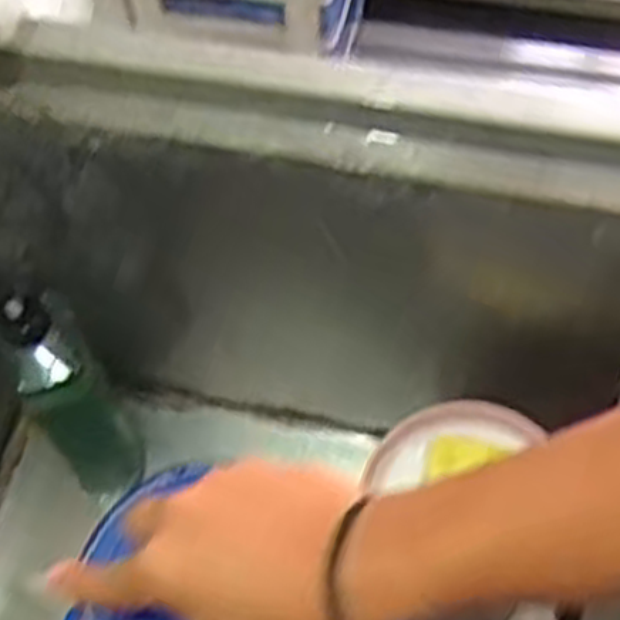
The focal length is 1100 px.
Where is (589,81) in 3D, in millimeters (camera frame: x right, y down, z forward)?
(231, -186, 932)

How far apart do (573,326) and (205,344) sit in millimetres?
326

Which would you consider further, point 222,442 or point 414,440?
point 222,442

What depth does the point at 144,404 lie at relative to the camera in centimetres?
97.3

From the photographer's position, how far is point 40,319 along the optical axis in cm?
76.5

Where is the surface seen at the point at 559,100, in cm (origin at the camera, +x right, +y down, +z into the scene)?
(21.0, -17.4, 94.6)

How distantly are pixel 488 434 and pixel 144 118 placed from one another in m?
0.31

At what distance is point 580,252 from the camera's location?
0.67 meters

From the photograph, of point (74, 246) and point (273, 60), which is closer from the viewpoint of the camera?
point (273, 60)

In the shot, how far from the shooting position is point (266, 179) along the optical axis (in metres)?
0.68

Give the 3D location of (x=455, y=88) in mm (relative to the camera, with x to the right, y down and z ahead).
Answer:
(82, -121, 630)

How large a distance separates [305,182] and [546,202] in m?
0.14

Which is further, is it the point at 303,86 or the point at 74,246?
the point at 74,246

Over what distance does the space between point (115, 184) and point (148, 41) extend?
105mm

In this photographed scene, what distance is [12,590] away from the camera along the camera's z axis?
3.397ft

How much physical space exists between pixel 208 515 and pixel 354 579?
69 millimetres

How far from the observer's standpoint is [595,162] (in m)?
0.62

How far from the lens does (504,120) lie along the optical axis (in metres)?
0.62

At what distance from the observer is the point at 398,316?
82.2 cm

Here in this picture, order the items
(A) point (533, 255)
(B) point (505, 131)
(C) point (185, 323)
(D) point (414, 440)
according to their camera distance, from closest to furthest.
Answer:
(B) point (505, 131) → (A) point (533, 255) → (D) point (414, 440) → (C) point (185, 323)

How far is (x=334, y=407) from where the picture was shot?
954mm

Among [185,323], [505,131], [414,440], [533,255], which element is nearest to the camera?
[505,131]

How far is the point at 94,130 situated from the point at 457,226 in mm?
223
